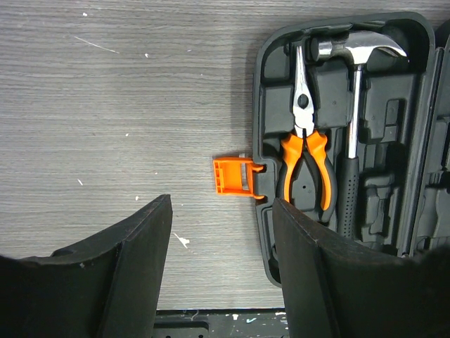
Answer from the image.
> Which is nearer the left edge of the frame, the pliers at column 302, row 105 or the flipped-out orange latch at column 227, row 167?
The flipped-out orange latch.
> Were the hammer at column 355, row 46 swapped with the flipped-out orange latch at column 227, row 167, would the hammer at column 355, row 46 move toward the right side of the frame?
No.
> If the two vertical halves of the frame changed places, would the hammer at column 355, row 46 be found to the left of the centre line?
Yes.
